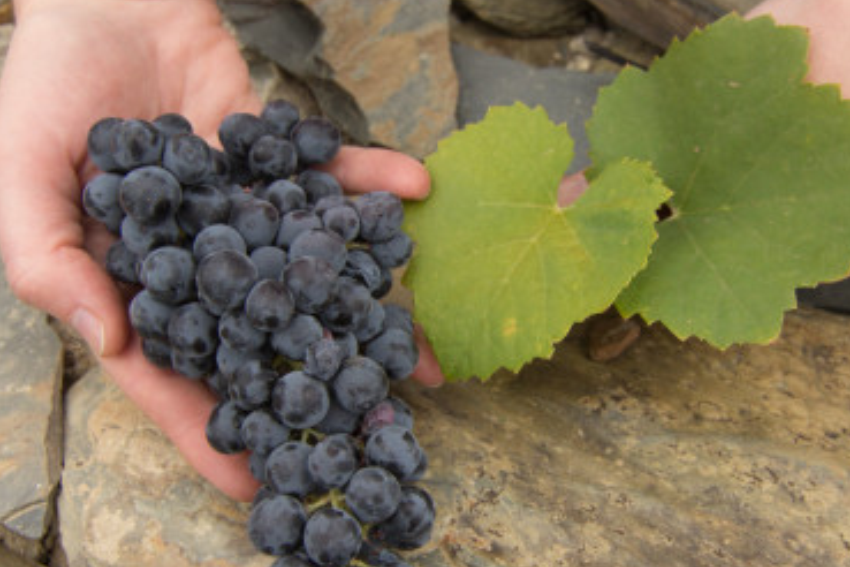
How much distance separates the camera from the bunch of grapes (meters)?
Answer: The depth is 0.414 metres.
How much distance separates the camera from the green grape leaf @ column 752, row 178 (meters)?
Answer: The depth is 0.465 metres.
How much distance separates the camera from the surface at column 353, row 402 (meters)?
Answer: The depth is 0.421 metres.
How much distance separates the camera from the surface at column 717, row 86 (meters)?
Answer: The depth is 0.469 metres.
How much distance separates the camera from the surface at column 687, row 222 (meters)?
Answer: The depth is 0.471 metres.
How much distance separates the camera from the surface at column 401, row 33 (meters)?
Answer: The depth is 0.620 metres.
Find the distance between the green grape leaf @ column 752, row 178 and the bunch of grapes @ column 286, row 381. In meters, please.
Answer: It comes to 0.154 metres.
